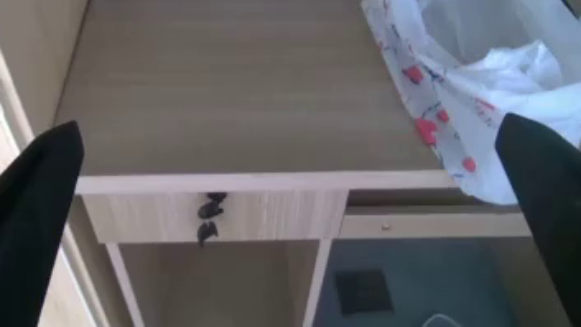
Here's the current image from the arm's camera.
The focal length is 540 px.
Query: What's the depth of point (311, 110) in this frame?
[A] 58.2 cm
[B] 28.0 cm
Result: [A]
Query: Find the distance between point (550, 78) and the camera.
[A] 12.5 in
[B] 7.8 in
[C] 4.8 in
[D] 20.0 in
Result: [D]
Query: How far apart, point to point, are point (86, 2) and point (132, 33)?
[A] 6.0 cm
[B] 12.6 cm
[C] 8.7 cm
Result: [C]
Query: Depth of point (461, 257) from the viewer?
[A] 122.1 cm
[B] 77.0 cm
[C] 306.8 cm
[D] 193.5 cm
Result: [A]
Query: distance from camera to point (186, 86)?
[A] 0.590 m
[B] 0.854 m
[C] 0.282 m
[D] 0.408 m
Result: [A]
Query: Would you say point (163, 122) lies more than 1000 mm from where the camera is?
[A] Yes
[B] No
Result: [B]
